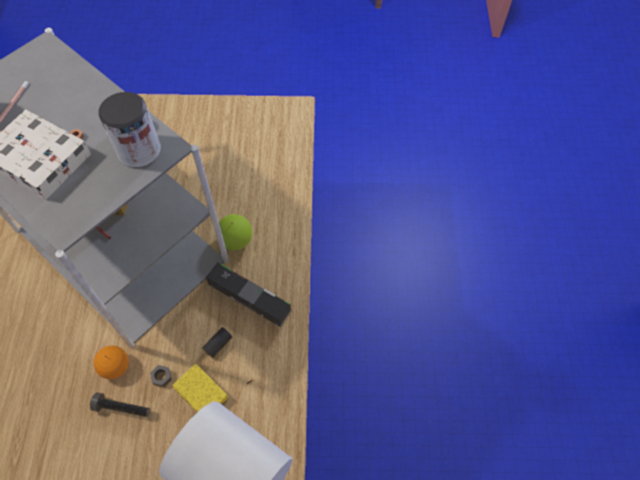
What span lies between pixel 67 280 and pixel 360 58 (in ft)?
5.422

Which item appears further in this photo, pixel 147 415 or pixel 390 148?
pixel 390 148

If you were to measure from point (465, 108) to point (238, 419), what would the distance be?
2.028 meters

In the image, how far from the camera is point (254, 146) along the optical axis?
1.585 meters

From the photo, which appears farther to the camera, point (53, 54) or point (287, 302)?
point (287, 302)

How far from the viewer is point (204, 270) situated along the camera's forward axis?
1.402 meters

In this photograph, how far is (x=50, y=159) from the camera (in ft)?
3.259

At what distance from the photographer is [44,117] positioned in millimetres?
1083

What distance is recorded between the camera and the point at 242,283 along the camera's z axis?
4.422 feet

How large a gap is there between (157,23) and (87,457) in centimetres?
203.8

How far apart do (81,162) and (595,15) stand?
250.4 cm

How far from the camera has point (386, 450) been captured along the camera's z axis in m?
1.806

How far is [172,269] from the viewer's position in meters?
1.403

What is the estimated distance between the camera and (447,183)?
227.4 cm

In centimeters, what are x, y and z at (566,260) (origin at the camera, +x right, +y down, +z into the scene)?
(85.5, 7.1, 211.8)

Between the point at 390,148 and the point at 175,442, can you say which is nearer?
the point at 175,442

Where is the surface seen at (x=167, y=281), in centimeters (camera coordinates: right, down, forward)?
(-34.6, 9.4, 138.8)
